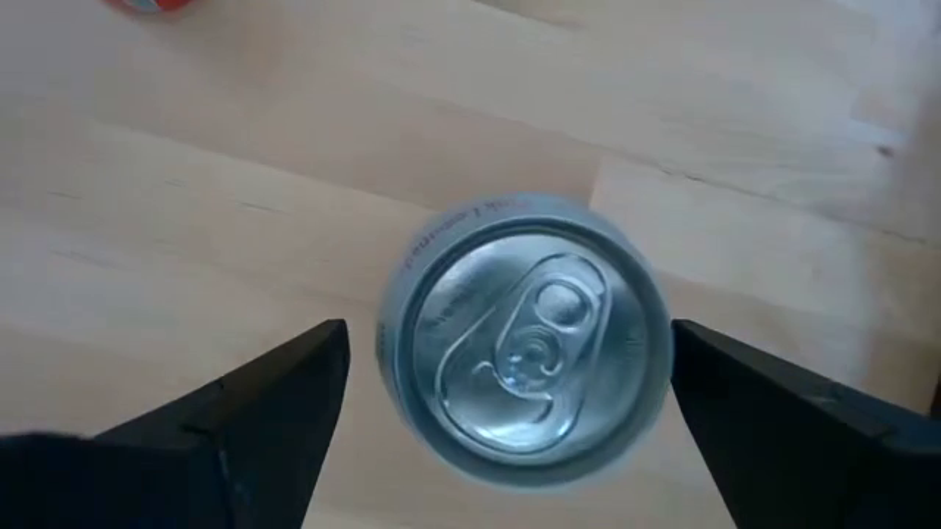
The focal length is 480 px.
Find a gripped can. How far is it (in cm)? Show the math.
Location: (524, 343)
Opposite edges: (394, 399), (653, 283)
Apparent size = √((653 − 394)² + (399 − 283)²) = 284 px
Actual size ≈ 5.8 cm
Depth = focal length × actual size / apparent size = 480 × 5.8 / 284 = 9.8 cm
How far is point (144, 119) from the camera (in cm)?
20.4
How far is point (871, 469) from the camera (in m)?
0.061
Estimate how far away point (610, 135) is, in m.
0.213
